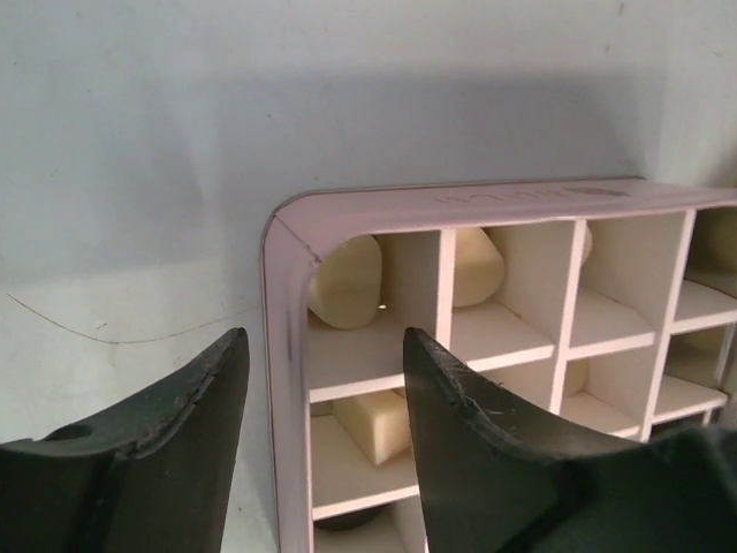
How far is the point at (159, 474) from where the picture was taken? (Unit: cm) 7.0
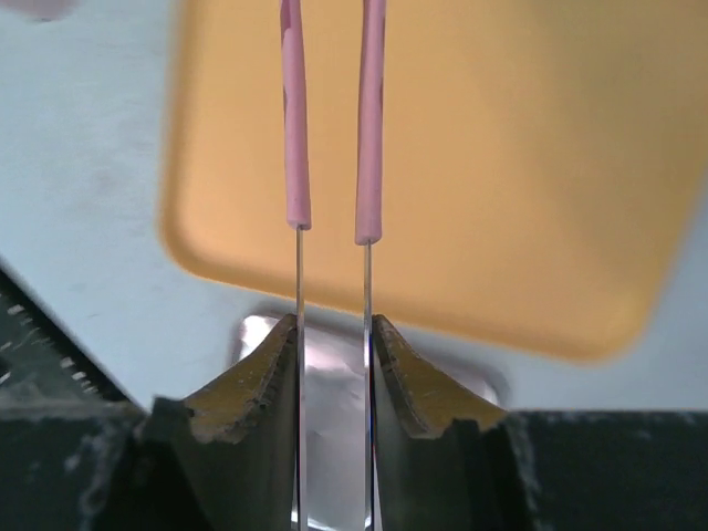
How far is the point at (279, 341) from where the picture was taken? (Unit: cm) 11.7
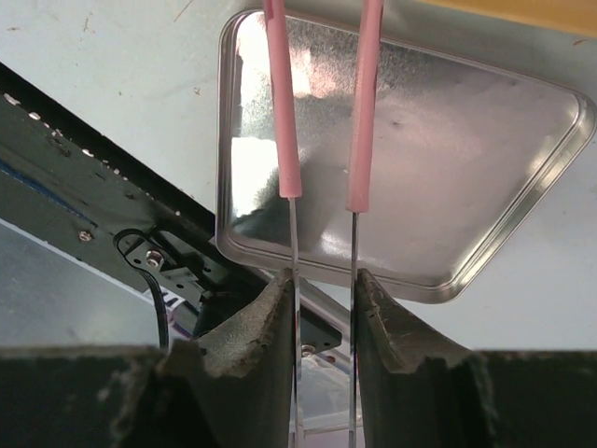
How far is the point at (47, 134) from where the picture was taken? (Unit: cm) 25.6
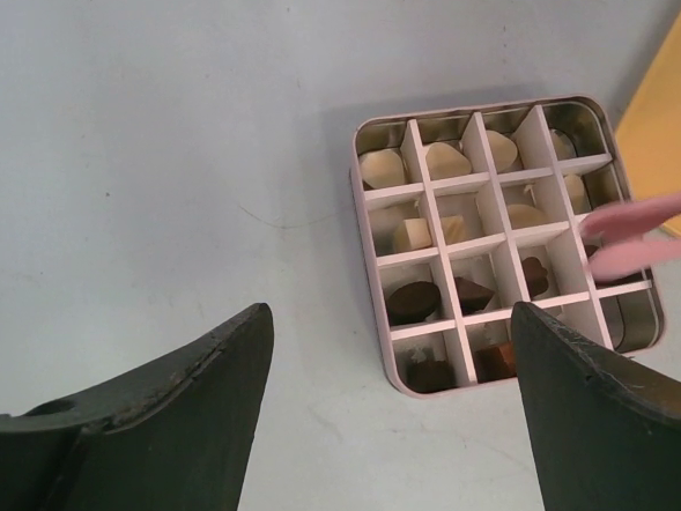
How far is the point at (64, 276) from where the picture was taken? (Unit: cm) 36.0
